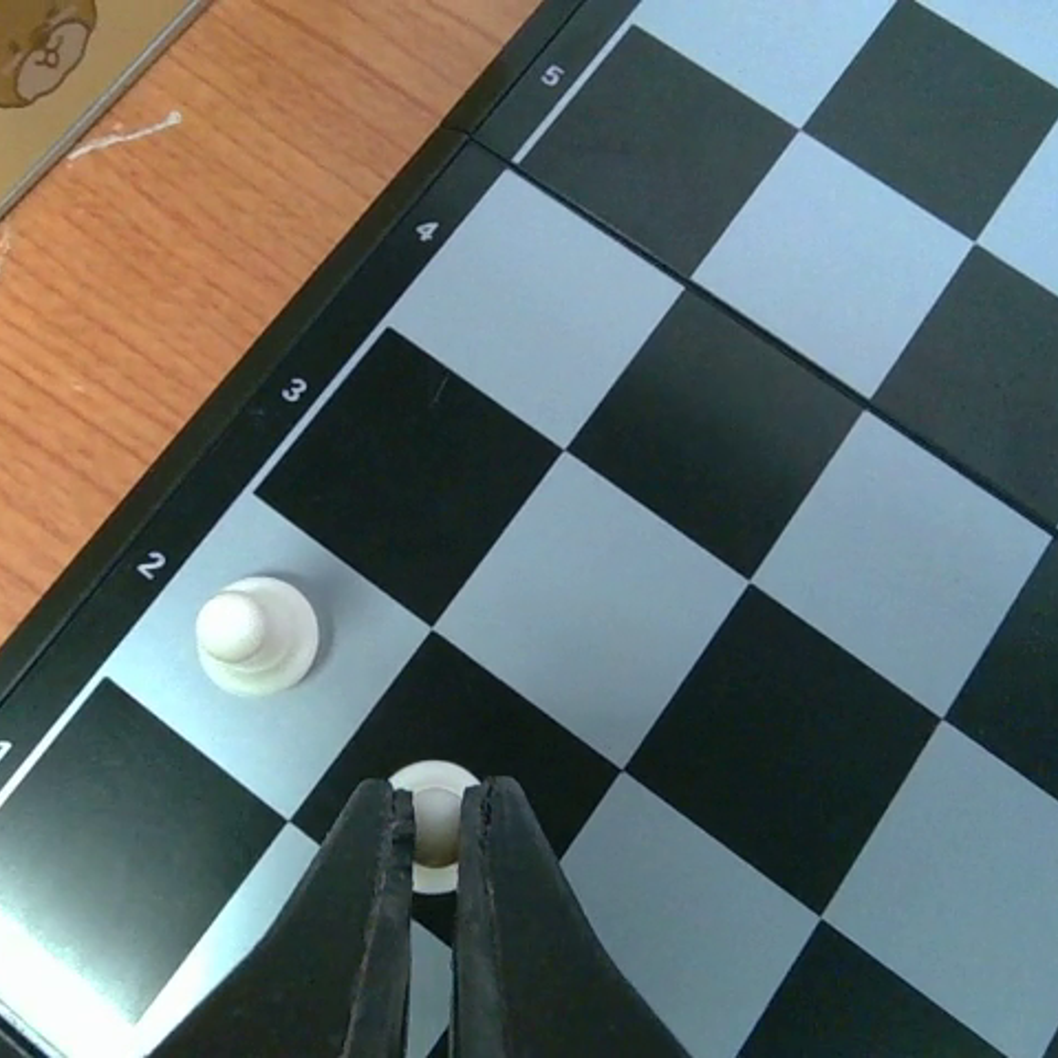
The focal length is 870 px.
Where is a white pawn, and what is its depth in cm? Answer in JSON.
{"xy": [256, 633], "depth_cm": 9.6}
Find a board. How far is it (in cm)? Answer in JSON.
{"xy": [682, 457], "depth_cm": 12.4}
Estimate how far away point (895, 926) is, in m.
0.112
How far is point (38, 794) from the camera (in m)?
0.114
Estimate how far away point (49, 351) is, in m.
0.143
